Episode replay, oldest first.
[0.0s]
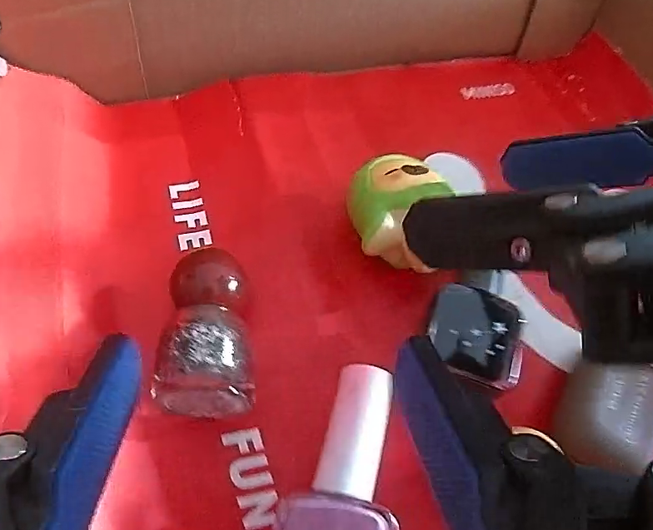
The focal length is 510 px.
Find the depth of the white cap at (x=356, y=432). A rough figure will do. Depth: 15 centimeters.
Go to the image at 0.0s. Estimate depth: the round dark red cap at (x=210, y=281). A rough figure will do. Estimated at 16 centimeters.
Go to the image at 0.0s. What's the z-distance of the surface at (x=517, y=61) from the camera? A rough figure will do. About 28 centimeters.
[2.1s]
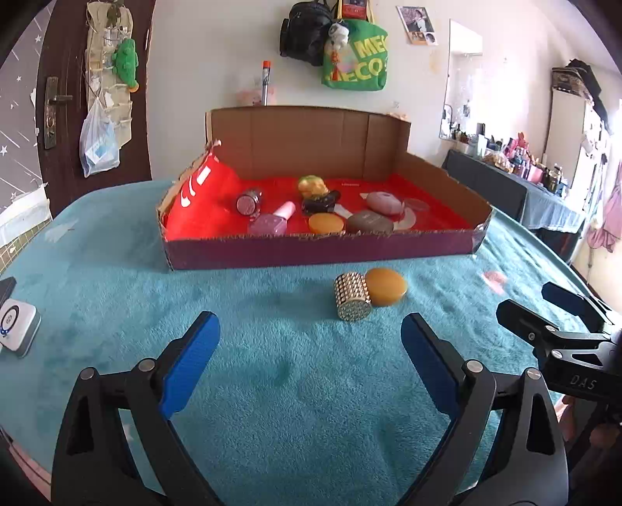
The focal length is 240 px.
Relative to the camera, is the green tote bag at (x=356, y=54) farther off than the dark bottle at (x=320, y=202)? Yes.
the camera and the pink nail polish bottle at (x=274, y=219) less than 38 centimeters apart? Yes.
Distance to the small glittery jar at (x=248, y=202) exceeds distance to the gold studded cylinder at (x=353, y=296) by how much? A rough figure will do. 12 centimeters more distance.
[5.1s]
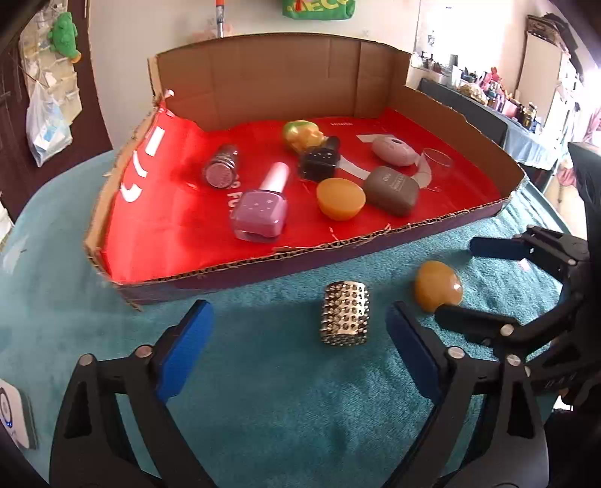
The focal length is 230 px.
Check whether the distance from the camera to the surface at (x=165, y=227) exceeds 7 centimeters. Yes.
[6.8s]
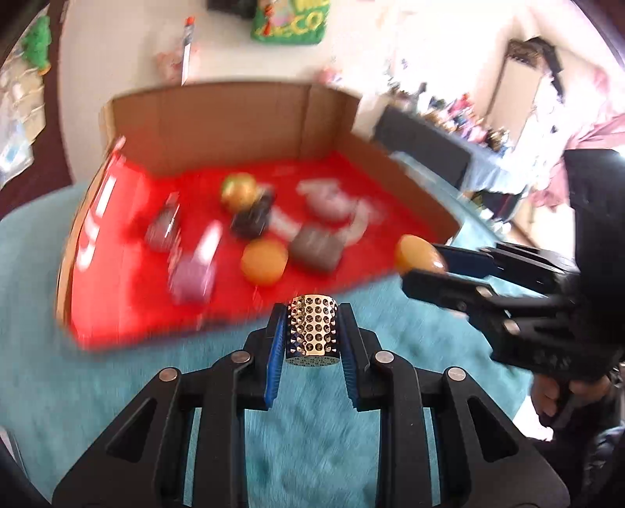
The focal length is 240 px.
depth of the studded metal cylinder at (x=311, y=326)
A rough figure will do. 10 centimeters from the camera.
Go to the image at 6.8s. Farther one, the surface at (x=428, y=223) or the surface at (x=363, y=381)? That would be the surface at (x=428, y=223).
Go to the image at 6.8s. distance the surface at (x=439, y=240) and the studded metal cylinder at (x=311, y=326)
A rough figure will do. My estimate is 22 centimeters.
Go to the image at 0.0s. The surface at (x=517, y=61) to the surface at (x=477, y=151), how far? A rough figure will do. Close to 9 centimeters.
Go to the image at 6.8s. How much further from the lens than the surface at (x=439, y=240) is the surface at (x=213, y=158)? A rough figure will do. That's about 6 centimeters.
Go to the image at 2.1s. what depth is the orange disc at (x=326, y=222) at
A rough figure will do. Somewhere near 25 centimeters.
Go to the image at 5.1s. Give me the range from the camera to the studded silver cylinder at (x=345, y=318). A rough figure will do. Approximately 11 centimeters.
